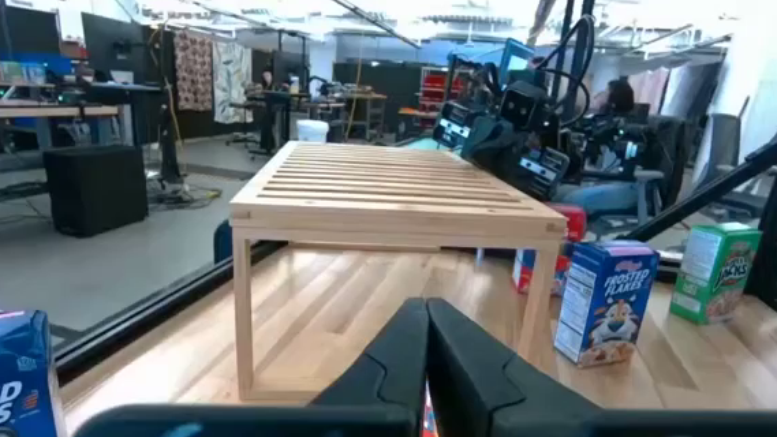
Query: How far must I translate sideways so my jaws align with the small blue cardboard cereal box located at (x=612, y=271)? Use m.
Result: right 0.196 m
Query: How far does the TCP still need to travel forward to reach the level of the small blue cardboard cereal box located at (x=612, y=271)? Use m.
Result: 0.280 m
